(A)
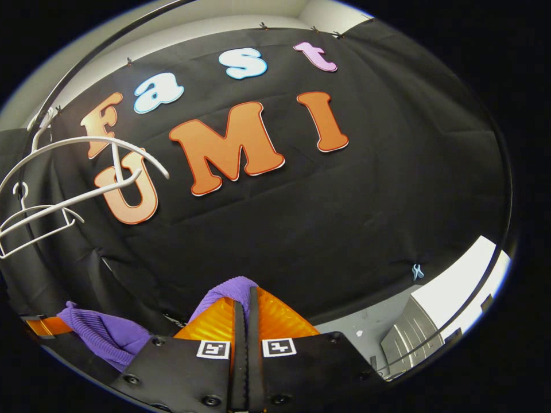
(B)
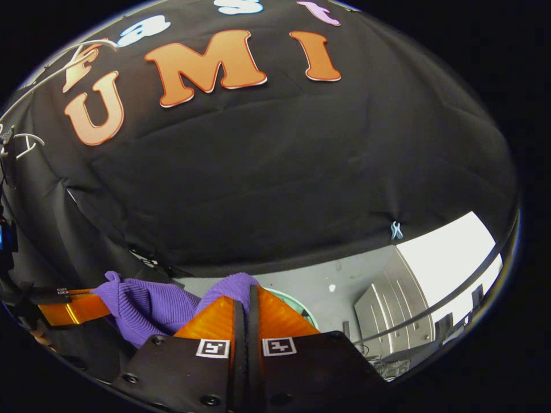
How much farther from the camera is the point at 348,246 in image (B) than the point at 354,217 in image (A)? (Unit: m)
0.339 m
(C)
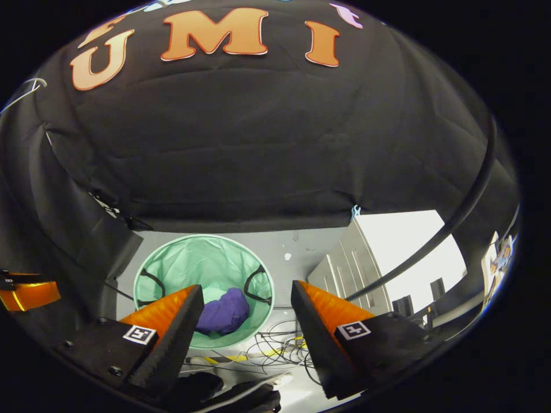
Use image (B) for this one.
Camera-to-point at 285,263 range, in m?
1.081 m
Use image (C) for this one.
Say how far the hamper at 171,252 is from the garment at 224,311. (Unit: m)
0.400 m
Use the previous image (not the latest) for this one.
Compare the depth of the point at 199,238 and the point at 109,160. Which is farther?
the point at 199,238
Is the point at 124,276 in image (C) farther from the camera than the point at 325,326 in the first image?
no
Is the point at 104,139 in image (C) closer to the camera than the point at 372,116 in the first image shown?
yes
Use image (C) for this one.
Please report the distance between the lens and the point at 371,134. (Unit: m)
0.818 m
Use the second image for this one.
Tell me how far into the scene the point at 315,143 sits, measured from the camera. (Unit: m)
0.682 m
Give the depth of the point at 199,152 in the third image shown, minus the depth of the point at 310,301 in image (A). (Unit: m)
-0.185 m
